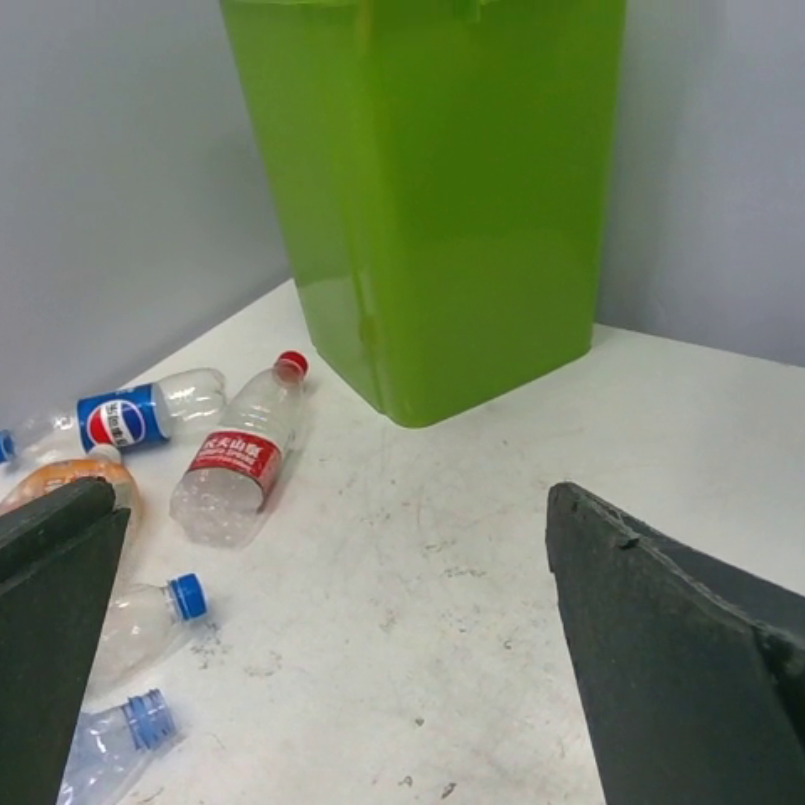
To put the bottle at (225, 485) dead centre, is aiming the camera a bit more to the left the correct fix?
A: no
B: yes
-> B
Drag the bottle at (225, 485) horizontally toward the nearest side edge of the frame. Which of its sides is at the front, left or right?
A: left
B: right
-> A
